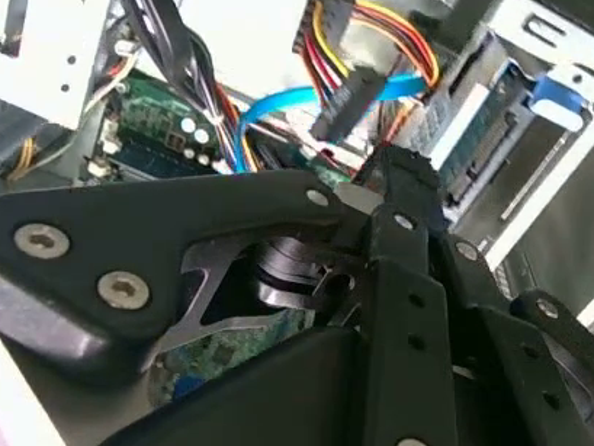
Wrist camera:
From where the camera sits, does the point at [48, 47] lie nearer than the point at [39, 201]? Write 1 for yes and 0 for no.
0
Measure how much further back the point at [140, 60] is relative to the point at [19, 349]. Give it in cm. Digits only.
27.1
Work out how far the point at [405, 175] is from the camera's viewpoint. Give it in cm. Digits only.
14.0
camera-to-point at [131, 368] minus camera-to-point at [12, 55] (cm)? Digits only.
-11.3
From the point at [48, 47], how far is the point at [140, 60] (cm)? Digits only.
16.6
